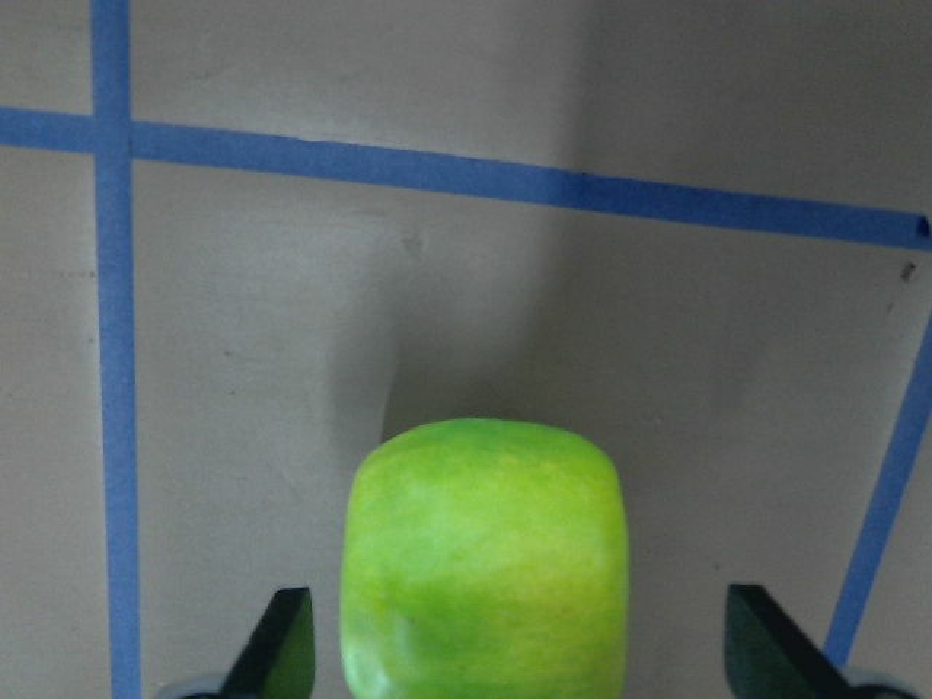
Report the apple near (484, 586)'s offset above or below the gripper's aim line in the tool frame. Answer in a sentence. The vertical component of the apple near (484, 586)'s offset from the gripper axis, in the wrist image, is 0.4 inches up.
